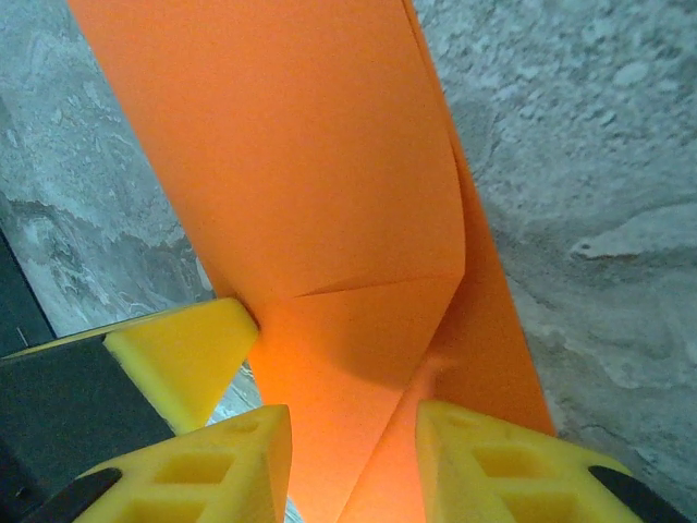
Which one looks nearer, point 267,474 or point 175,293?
point 267,474

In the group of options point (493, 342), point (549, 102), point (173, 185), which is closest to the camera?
point (549, 102)

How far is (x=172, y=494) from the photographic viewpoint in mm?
59

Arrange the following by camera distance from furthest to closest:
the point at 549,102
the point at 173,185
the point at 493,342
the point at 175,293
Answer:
the point at 175,293
the point at 173,185
the point at 493,342
the point at 549,102

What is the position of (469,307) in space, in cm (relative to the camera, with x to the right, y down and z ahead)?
(2.2, 0.8, 7.9)

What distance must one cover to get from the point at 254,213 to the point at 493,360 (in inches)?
2.68

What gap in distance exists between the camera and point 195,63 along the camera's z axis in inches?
4.03

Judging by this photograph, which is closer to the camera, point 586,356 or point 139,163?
point 586,356

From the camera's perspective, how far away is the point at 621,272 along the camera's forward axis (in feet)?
0.197

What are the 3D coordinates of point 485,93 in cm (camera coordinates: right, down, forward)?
(2.0, -2.5, 6.3)

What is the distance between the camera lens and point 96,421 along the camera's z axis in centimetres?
9.8

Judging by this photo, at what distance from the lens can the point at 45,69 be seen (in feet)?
0.539

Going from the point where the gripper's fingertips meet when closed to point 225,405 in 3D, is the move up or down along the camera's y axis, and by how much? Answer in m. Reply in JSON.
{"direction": "down", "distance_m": 0.025}

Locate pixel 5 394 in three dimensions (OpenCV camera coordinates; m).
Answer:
(-0.077, 0.030, 0.094)

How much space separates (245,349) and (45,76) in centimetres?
14.1

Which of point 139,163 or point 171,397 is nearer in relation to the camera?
point 171,397

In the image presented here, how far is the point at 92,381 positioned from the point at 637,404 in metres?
0.110

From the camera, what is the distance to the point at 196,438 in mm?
74

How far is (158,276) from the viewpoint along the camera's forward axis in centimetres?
17.1

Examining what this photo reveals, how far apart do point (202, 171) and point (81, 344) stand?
0.054 m

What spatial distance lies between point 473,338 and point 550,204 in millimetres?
30

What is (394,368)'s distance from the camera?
9.8 cm

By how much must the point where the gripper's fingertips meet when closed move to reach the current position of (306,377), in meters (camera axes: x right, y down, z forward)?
(-0.014, -0.002, 0.031)

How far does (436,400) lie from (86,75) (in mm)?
152

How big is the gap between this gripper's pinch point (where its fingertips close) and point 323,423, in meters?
0.039

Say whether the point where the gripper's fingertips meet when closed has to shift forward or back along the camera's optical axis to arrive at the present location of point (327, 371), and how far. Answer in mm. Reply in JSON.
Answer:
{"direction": "forward", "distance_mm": 23}

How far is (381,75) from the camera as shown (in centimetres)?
7.2
